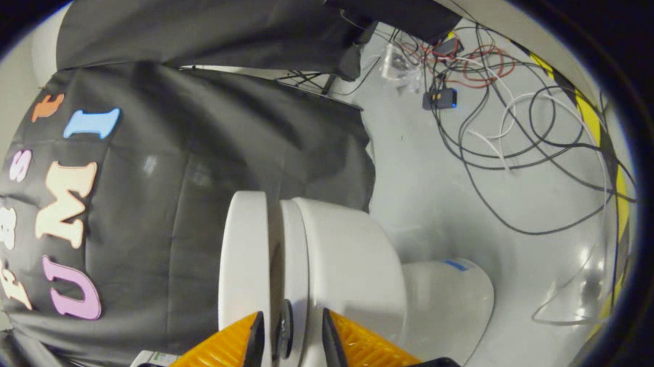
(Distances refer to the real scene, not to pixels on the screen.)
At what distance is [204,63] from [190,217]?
2.759 ft

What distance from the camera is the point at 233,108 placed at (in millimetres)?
831

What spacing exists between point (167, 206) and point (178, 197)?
52 mm

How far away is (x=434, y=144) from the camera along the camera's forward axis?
0.572 metres

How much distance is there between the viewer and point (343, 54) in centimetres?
102.3

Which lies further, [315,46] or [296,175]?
[315,46]

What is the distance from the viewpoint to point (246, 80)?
35.41 inches

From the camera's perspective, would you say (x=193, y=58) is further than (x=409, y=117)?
Yes

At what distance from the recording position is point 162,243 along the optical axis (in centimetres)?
61.4

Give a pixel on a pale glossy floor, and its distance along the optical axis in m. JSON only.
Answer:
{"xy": [428, 191], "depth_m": 0.577}

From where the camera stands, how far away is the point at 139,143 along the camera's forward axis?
0.656m

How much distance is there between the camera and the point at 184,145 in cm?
72.7

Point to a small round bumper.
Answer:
[284, 328]

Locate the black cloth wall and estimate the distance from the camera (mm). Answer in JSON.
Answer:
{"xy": [174, 191], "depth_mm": 671}

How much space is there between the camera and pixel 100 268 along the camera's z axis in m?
0.482

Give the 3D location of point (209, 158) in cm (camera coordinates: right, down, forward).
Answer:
(-39.9, -11.5, 75.4)

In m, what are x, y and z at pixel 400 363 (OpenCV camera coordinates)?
(0.036, 0.085, 0.070)

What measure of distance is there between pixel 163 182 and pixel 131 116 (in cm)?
38.1

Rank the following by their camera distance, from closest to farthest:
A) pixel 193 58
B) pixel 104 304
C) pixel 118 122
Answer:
pixel 104 304, pixel 118 122, pixel 193 58

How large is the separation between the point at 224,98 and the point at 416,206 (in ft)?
2.670
